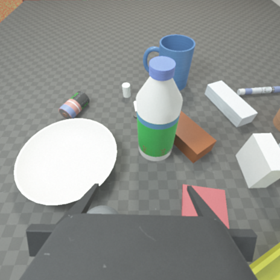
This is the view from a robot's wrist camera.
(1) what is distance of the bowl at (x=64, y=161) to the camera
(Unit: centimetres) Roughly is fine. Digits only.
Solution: 32
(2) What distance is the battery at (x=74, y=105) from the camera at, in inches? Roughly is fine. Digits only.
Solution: 14
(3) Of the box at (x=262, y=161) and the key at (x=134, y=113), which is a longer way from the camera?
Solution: key
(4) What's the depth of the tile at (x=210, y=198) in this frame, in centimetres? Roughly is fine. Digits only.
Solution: 27
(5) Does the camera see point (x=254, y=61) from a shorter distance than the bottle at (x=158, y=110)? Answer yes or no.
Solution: No.
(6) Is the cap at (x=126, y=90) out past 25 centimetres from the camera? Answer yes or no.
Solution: Yes.
